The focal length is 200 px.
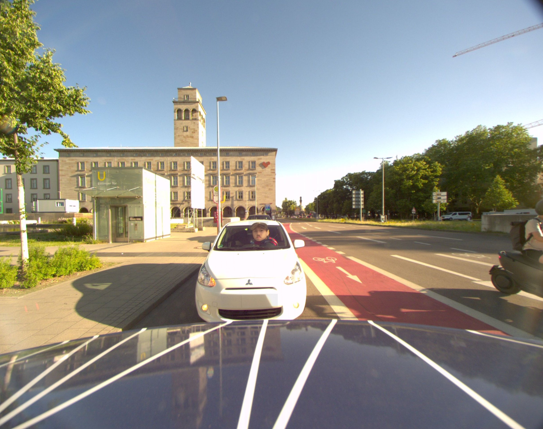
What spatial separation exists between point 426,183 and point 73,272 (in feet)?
228

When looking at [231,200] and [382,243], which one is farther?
[231,200]

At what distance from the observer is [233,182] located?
55.7 meters

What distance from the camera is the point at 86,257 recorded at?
5.96m

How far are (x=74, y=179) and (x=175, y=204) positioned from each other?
2800cm

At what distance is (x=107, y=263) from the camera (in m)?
6.69

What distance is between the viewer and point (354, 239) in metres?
12.8

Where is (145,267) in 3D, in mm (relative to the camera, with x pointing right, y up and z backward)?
(-4033, -1673, -6316)

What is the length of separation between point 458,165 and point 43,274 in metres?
82.4

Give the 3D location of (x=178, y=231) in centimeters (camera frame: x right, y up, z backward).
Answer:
(-858, -157, -1835)

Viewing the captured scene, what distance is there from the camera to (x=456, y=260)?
22.6 feet

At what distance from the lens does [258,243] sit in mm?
4456

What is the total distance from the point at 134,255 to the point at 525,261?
10677 millimetres

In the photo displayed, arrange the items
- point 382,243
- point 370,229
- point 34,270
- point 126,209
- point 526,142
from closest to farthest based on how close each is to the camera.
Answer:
point 34,270 < point 382,243 < point 126,209 < point 370,229 < point 526,142

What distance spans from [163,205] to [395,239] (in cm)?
1489

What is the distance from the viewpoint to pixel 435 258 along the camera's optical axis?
7.22 meters

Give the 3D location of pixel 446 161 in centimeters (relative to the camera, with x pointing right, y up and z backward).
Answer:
(5537, 1676, -6611)

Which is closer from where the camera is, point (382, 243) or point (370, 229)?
point (382, 243)

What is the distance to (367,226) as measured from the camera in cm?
2486

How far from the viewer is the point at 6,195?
2212 inches

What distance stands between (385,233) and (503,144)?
6707cm

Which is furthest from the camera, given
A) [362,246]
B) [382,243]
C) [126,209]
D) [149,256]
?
[126,209]
